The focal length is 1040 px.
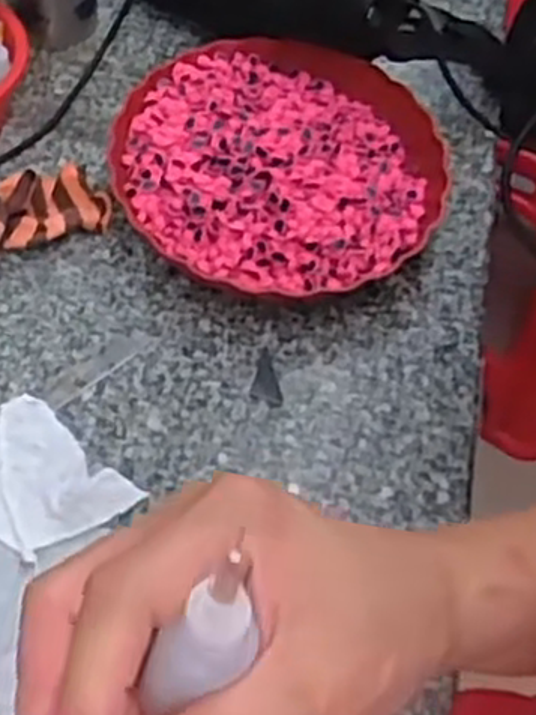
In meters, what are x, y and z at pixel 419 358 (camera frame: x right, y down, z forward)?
(0.104, -0.002, 0.742)

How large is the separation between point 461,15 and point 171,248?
1.285 feet

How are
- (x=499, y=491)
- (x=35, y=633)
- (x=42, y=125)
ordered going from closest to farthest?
(x=35, y=633), (x=42, y=125), (x=499, y=491)

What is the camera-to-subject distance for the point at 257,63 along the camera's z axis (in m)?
0.818

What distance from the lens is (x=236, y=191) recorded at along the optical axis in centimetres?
73.9

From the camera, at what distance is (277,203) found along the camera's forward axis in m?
0.736

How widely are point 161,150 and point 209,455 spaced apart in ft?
0.764

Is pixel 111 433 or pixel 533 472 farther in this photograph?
pixel 533 472

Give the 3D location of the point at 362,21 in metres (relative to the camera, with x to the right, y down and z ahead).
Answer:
(0.076, -0.264, 0.802)

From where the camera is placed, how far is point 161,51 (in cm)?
87.2

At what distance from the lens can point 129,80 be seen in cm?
85.7

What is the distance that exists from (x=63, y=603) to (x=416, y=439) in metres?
0.462

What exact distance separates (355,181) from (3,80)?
28.6 cm

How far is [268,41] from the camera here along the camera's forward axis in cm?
81.7

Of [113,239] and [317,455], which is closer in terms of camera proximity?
[317,455]

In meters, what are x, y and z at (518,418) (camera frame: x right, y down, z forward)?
(0.336, 0.076, 1.480)

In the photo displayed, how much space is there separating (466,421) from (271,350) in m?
0.136

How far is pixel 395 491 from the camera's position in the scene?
0.688 m

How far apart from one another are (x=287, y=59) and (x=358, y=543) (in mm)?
610

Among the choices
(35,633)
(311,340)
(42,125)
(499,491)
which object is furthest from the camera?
(499,491)

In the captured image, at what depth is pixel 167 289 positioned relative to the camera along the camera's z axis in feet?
2.462

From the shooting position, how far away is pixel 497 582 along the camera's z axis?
12.33 inches

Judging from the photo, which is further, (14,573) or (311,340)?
(311,340)
